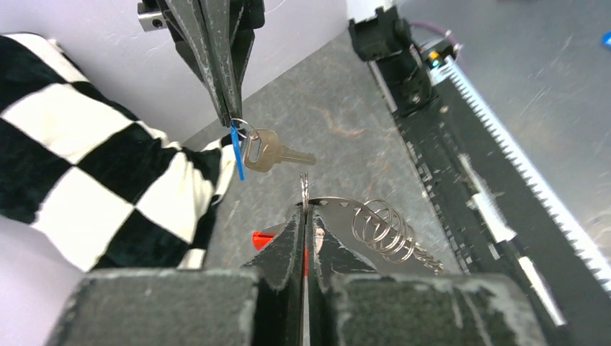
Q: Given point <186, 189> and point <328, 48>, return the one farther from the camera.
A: point <328, 48>
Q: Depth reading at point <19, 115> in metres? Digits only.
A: 0.557
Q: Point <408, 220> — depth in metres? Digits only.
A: 0.450
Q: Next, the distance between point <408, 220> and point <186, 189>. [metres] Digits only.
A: 0.464
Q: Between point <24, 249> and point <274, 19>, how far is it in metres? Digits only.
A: 0.748
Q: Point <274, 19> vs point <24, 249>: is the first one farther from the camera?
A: yes
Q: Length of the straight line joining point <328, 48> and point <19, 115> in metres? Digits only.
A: 0.652
